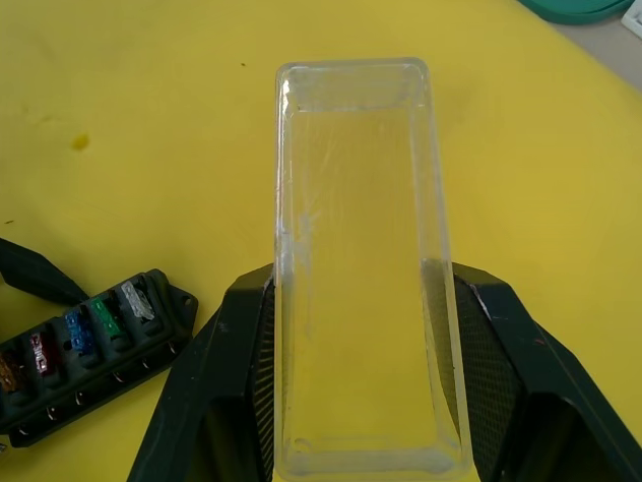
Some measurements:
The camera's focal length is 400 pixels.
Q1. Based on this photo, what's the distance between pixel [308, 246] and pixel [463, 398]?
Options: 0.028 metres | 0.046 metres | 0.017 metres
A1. 0.046 metres

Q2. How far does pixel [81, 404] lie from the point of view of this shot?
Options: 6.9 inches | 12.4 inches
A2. 6.9 inches

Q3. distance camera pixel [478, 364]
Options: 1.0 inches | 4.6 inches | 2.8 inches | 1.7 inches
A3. 2.8 inches

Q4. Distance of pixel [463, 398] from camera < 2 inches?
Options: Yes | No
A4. No

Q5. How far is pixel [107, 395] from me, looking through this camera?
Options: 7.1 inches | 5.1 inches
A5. 7.1 inches

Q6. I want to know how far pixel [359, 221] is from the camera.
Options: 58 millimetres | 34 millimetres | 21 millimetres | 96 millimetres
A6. 96 millimetres

